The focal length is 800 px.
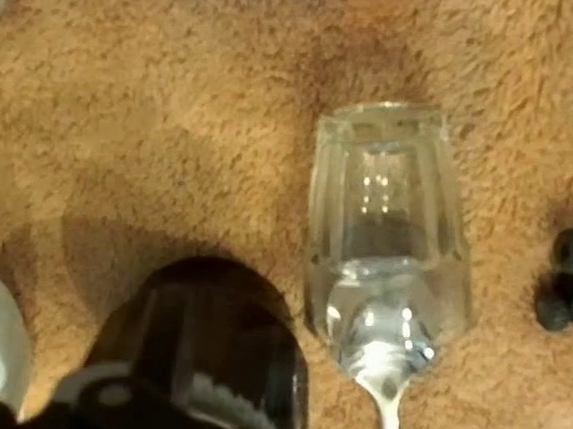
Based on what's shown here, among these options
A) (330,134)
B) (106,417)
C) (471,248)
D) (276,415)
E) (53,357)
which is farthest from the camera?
(53,357)

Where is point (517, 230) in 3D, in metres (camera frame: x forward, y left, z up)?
(0.253, -0.072, -0.005)

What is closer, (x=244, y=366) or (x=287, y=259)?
(x=244, y=366)

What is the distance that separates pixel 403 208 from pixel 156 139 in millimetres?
81

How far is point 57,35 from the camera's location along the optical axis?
0.773 ft

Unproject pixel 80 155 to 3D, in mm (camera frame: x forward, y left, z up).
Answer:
(254, 66, 19)

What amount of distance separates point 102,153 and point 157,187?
20 mm

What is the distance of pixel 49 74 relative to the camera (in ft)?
0.79

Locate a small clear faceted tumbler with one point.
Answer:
[385, 199]

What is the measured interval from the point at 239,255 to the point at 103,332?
0.06 meters

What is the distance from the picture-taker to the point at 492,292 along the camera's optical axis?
263 millimetres

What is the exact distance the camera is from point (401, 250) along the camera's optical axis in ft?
0.75

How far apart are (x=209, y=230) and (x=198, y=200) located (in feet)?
0.04

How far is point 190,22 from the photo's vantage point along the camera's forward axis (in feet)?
0.77

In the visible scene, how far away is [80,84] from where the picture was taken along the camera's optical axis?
24.2 centimetres

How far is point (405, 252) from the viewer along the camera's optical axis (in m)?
0.23

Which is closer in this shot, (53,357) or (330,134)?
(330,134)

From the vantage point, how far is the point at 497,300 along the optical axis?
0.867 ft

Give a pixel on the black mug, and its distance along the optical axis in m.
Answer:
(216, 315), 0.231 m
